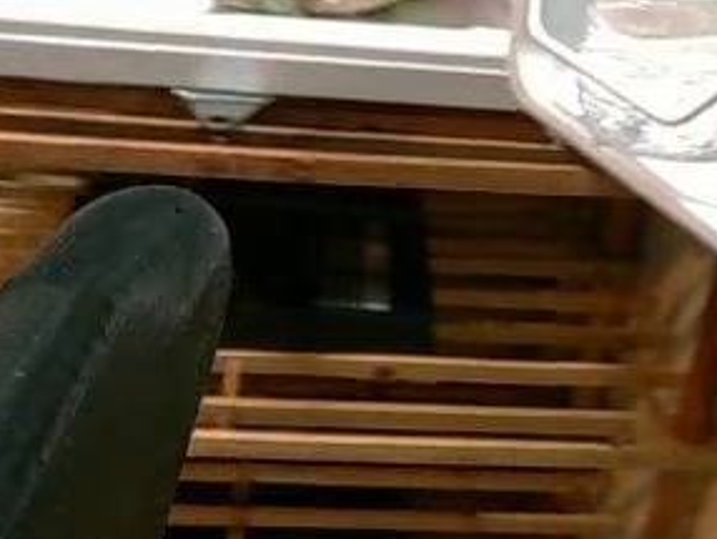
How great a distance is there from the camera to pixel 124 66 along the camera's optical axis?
544mm

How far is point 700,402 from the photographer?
0.639 metres

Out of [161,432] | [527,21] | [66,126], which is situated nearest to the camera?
[161,432]

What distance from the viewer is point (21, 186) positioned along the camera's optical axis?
0.870 meters

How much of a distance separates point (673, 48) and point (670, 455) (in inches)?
15.50

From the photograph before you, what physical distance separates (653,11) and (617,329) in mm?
439

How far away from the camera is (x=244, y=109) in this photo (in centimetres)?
54.1

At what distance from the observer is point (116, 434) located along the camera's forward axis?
7.5cm

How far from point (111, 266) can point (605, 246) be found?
2.508ft

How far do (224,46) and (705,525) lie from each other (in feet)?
1.476

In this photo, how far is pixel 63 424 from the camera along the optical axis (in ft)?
0.222

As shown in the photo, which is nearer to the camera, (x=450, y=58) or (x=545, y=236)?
(x=450, y=58)

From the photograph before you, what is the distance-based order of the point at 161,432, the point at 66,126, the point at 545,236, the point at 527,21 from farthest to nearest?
the point at 545,236
the point at 66,126
the point at 527,21
the point at 161,432

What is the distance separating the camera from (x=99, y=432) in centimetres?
7.2

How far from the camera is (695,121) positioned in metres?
0.342

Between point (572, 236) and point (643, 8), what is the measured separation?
19.61 inches

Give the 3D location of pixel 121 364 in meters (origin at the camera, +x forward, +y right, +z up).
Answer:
(0.076, -0.017, -0.007)

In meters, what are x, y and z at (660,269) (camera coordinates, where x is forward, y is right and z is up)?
(0.751, 0.227, -0.001)

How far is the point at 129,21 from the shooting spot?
0.543 metres

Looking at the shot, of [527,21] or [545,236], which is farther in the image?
[545,236]

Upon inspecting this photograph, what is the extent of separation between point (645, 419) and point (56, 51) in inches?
17.77

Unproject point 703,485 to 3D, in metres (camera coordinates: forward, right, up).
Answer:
(0.686, 0.233, -0.146)
